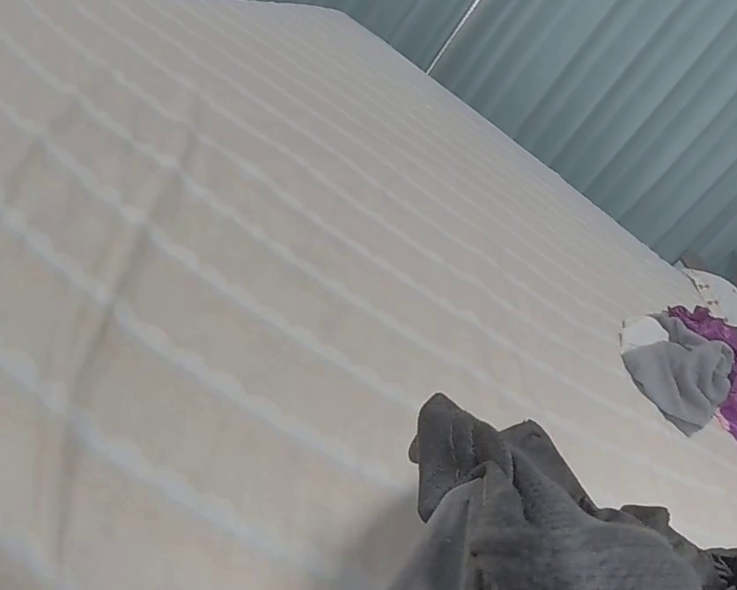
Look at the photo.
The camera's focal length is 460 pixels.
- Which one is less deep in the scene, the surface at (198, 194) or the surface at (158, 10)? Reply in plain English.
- Of the surface at (198, 194) and the surface at (158, 10), nearest the camera position is the surface at (198, 194).
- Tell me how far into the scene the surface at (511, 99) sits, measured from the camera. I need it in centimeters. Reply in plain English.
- The distance between the lens and the surface at (511, 99) is 156.9 cm.
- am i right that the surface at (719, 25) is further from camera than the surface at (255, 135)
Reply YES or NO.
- YES
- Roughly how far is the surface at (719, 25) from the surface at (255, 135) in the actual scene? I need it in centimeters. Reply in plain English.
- The distance separating the surface at (719, 25) and the surface at (255, 135) is roughly 167.5 cm.
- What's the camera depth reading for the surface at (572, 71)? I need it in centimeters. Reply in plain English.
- From the look of it, the surface at (572, 71) is 143.6 cm from the camera.
